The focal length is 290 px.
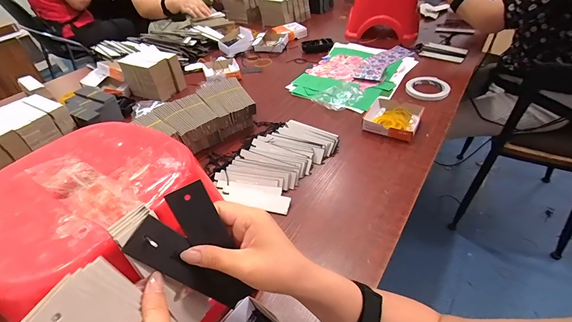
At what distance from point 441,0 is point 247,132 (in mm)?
1054

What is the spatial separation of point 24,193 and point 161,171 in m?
0.129

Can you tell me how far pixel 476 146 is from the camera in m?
1.584

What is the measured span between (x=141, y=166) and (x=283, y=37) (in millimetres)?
948

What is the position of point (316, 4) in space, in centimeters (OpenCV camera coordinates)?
(14.0, -71.0, 133.2)

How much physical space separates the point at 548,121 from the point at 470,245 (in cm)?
56.7

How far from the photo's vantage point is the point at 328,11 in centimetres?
138.5

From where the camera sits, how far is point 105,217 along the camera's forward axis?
243mm

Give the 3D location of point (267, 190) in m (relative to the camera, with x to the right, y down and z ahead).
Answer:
(-0.034, 0.053, 0.535)

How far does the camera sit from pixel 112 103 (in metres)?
0.734

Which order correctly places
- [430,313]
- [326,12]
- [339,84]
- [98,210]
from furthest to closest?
[326,12] → [339,84] → [430,313] → [98,210]

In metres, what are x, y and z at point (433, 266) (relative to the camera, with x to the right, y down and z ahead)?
(0.576, 0.411, 1.147)

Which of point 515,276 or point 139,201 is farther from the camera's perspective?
point 515,276

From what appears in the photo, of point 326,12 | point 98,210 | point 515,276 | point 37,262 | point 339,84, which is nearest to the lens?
point 37,262

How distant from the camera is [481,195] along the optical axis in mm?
1438

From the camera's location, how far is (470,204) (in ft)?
4.487

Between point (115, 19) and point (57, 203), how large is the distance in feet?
7.778

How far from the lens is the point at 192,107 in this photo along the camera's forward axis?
0.669m

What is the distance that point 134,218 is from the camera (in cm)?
22.3

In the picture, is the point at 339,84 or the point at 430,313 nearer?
the point at 430,313

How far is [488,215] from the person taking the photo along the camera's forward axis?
132.6cm

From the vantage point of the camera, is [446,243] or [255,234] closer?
[255,234]

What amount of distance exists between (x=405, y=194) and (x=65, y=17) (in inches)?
92.19
